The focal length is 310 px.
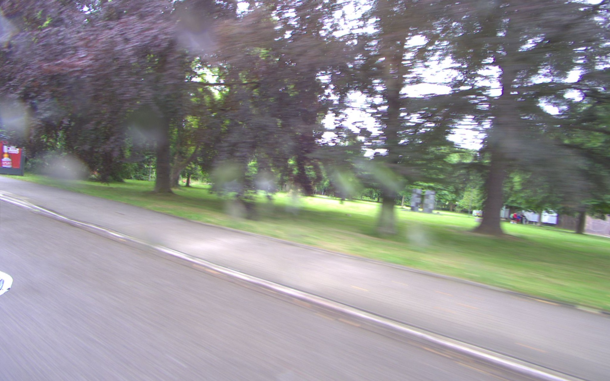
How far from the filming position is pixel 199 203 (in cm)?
1597

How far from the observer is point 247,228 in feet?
32.0

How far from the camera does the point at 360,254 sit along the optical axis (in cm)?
769

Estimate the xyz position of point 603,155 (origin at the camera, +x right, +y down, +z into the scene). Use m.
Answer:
(14.62, -2.05, 15.42)

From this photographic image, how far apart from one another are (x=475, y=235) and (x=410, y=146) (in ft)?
25.7

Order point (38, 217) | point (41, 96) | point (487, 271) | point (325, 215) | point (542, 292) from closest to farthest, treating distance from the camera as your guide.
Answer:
point (542, 292), point (487, 271), point (38, 217), point (41, 96), point (325, 215)

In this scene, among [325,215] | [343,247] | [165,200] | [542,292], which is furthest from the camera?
[325,215]

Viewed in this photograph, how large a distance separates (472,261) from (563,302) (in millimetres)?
2868

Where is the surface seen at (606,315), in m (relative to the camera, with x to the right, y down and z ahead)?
(4.99, 1.86, 5.21)

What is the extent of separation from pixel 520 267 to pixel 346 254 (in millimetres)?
4647

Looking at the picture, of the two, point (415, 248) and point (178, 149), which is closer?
point (415, 248)

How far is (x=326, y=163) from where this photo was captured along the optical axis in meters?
19.7

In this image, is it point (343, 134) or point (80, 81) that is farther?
point (343, 134)

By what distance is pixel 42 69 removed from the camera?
826cm

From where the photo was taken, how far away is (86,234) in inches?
295

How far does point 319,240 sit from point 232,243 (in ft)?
7.94

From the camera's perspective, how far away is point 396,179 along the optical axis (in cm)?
1009

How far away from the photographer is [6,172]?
71.3ft

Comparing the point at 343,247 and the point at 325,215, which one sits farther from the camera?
the point at 325,215

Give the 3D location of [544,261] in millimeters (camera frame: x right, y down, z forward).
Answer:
(7516, 1906, 9917)

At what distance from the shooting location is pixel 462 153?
1148 cm

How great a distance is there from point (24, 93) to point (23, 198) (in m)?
3.85

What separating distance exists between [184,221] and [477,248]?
1040cm
